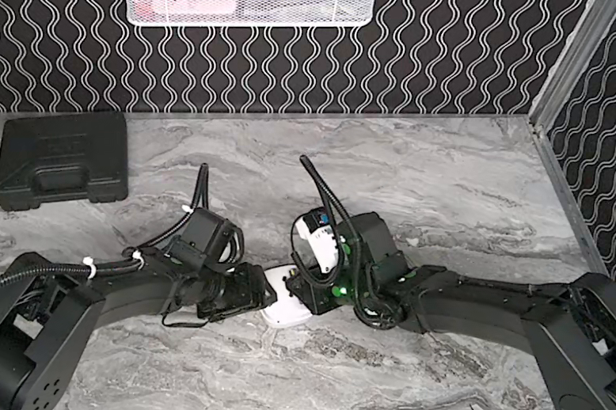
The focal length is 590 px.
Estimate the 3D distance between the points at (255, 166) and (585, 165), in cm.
63.2
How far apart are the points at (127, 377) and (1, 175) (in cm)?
42.9
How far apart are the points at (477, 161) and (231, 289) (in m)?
0.61
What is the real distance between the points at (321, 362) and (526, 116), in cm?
73.6
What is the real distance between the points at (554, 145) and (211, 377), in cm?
88.9
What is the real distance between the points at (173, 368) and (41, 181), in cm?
41.5
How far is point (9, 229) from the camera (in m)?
1.06
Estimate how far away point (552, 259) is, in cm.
101.8
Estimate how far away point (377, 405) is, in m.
0.87
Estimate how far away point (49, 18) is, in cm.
109.9
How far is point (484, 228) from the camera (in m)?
1.06
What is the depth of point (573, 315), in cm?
53.2
